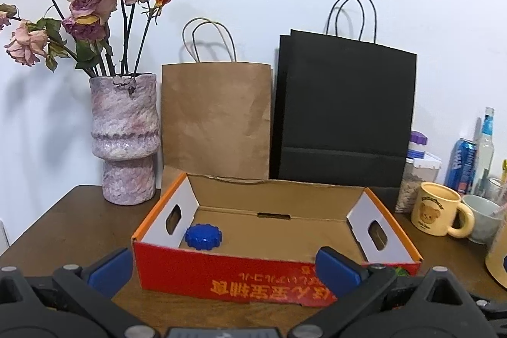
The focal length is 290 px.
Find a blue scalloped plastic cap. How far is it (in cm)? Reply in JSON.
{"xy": [203, 235], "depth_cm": 41.6}
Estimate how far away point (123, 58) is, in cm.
42.4
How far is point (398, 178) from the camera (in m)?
0.492
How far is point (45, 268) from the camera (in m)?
0.332
